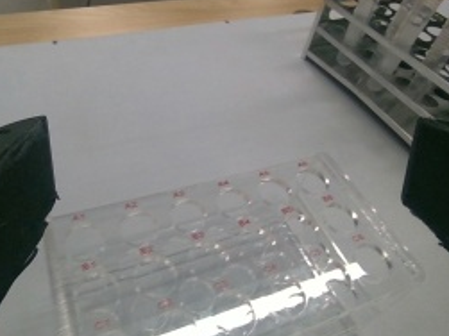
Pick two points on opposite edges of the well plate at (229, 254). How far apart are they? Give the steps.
True size ≈ 15.3 cm
Edges: (61, 313), (393, 234)
Size in the image = √((393 - 61)² + (313 - 234)²) = 341 px
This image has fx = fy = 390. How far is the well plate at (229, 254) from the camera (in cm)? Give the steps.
Depth = focal length × true size / size in the image = 390 × 15.3 / 341 = 17.5 cm
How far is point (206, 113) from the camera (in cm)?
34.2
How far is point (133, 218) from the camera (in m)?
0.18
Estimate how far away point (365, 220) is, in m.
0.19
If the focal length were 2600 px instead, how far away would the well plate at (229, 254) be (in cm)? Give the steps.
Depth = focal length × true size / size in the image = 2600 × 15.3 / 341 = 116.7 cm
